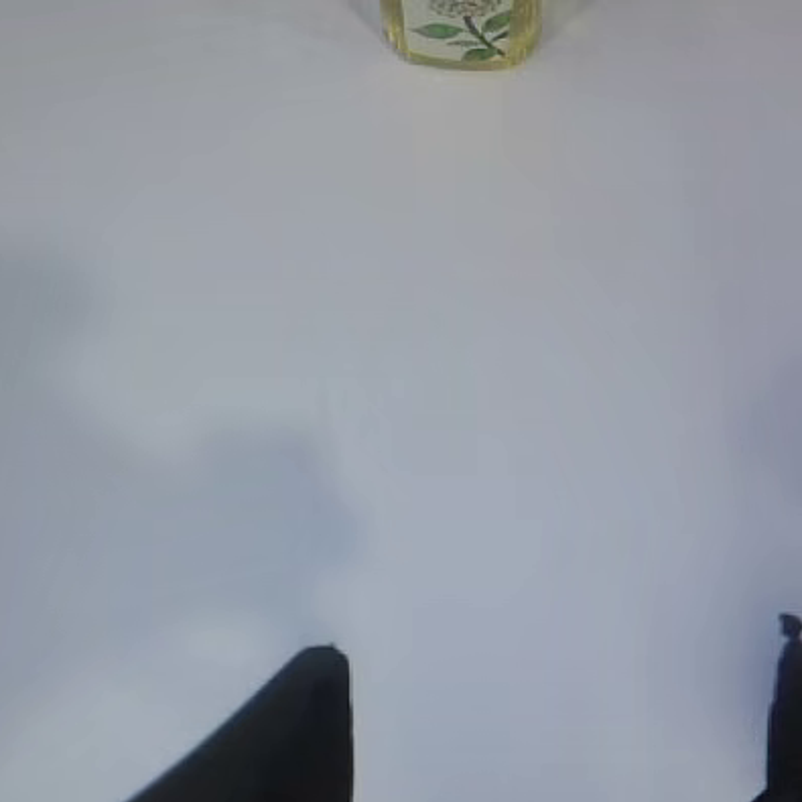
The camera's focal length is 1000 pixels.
**Along the hand's own axes, what displacement gets it to the bottle at x=476, y=35?**
It's 0.029 metres to the left, 0.084 metres up and 0.299 metres forward.

